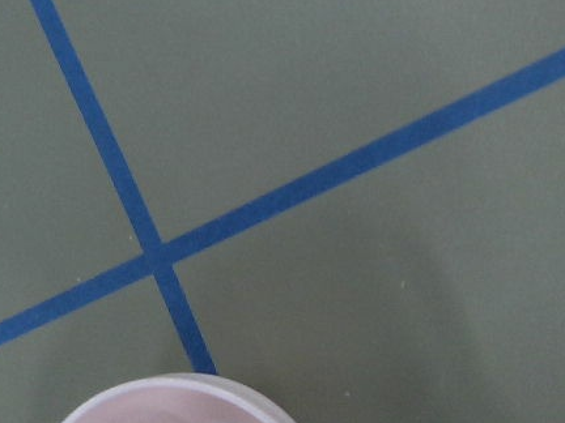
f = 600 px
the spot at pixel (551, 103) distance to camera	9.3 inches
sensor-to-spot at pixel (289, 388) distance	10.1 inches
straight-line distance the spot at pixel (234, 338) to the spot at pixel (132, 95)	4.6 inches
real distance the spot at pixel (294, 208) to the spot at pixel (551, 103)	4.1 inches
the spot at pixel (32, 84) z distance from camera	10.7 inches
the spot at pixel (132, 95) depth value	10.4 inches
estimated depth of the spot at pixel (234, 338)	10.2 inches
